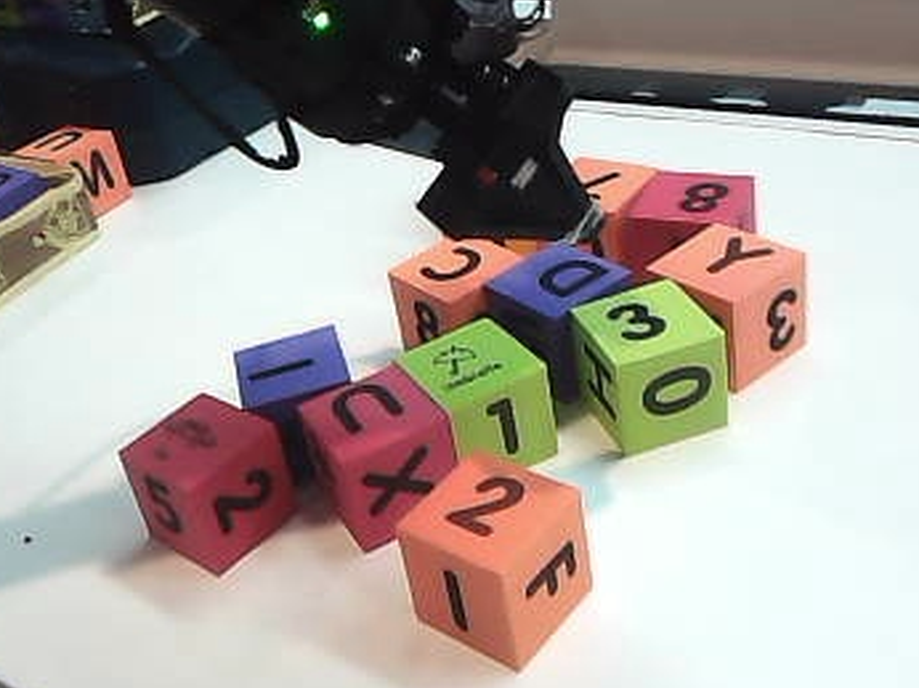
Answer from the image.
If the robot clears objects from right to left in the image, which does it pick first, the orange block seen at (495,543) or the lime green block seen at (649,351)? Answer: the lime green block
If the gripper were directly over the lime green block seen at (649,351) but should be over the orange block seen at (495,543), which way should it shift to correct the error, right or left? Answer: left
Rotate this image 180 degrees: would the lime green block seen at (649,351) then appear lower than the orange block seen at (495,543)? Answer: yes
